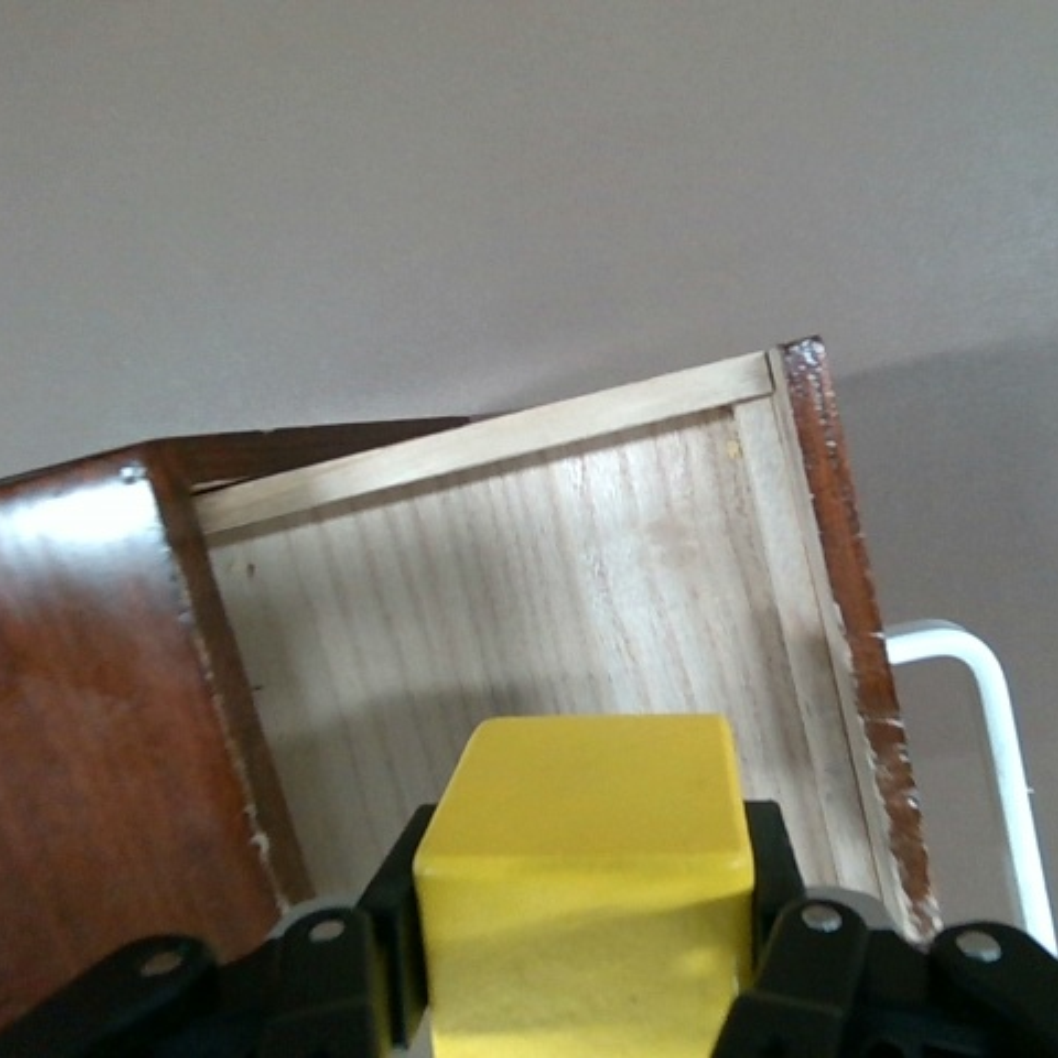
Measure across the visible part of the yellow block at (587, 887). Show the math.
Actual size ≈ 4.8 cm
Edges: (417, 887), (752, 887)
Size in the image = 752 - 417 = 335 px
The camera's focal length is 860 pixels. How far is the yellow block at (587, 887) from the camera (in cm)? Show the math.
Depth = focal length * actual size / size in the image = 860 * 4.8 / 335 = 12.3 cm
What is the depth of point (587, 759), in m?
0.146
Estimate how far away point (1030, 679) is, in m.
0.362
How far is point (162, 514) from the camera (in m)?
0.167
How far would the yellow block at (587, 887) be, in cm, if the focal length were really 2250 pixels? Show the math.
Depth = focal length * actual size / size in the image = 2250 * 4.8 / 335 = 32.2 cm
